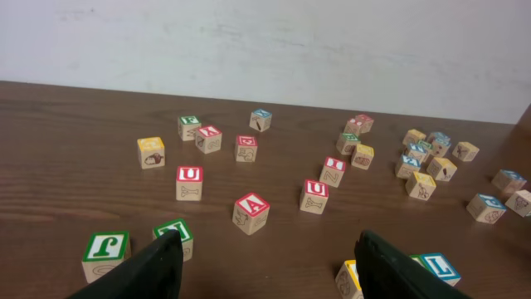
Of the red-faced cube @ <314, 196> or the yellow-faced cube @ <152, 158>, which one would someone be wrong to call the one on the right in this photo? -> The yellow-faced cube.
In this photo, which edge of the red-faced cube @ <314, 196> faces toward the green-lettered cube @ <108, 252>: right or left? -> Left.
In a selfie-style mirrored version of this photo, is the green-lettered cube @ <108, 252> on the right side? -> Yes.
